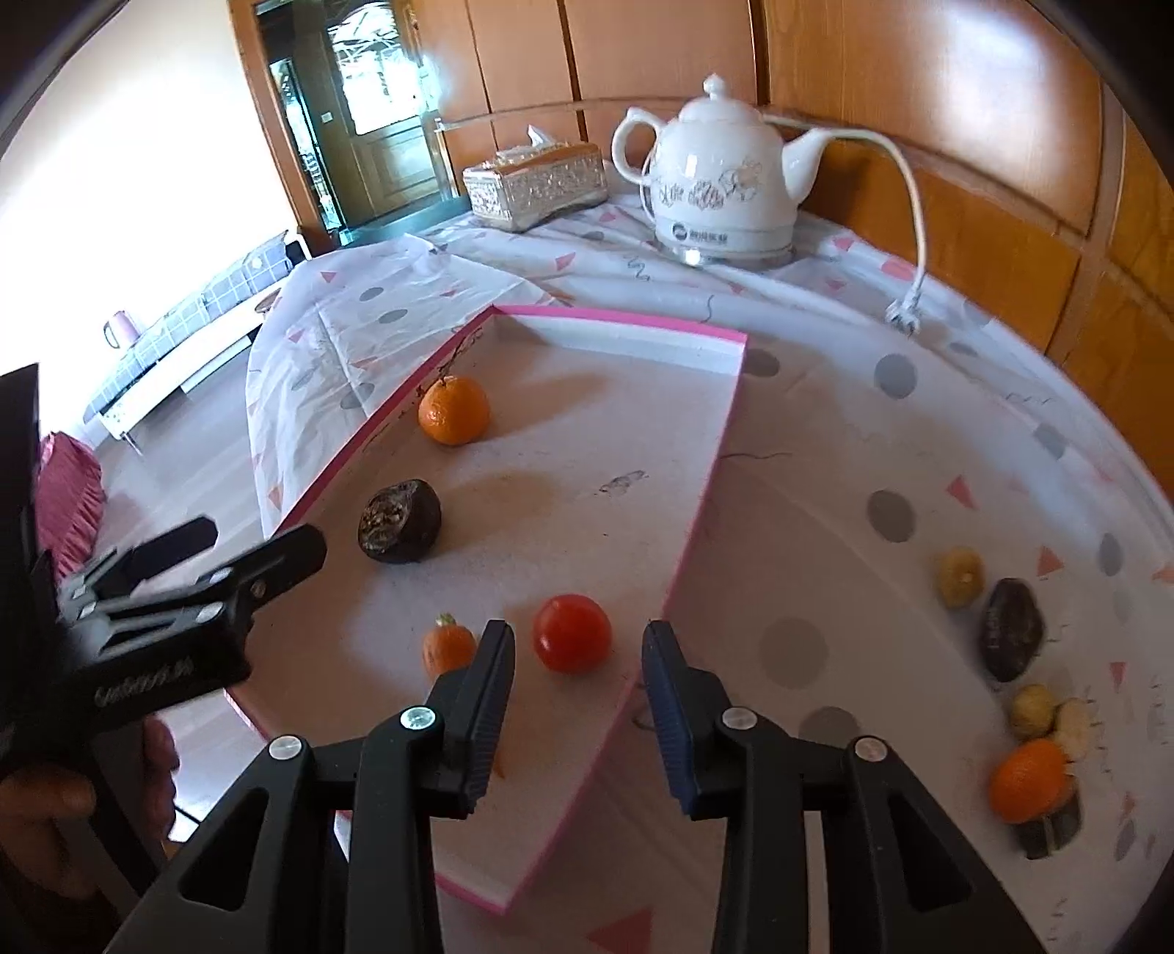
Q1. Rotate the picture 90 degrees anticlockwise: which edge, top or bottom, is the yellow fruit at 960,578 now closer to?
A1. Top.

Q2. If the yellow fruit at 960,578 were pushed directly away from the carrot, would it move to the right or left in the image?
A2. Right.

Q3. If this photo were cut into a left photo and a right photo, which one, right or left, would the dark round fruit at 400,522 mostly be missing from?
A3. Right.

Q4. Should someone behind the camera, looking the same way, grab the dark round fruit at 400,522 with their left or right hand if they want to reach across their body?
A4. Right.

